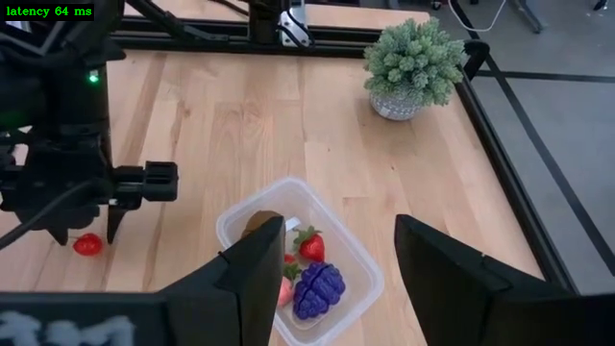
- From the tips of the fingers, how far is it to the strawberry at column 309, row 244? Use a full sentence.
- The distance from the fingertips to the strawberry at column 309, row 244 is 261 millimetres.
